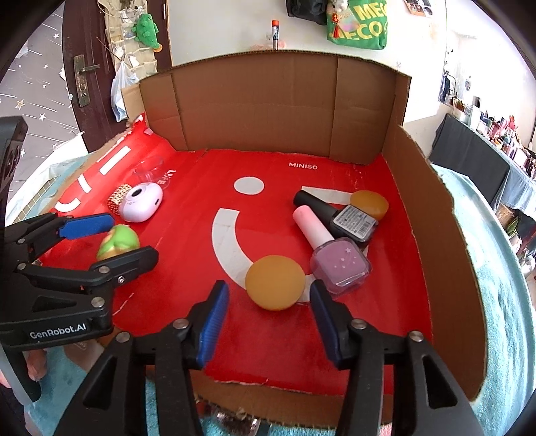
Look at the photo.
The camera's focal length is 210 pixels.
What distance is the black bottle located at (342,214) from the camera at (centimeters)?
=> Around 15.7 centimeters.
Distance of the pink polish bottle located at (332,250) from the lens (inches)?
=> Around 5.3 inches.
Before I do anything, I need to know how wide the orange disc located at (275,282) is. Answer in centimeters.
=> Around 3.7 centimeters.
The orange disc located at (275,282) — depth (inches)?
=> Around 4.9 inches.
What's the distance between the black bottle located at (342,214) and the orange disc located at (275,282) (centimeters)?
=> Around 7.9 centimeters.
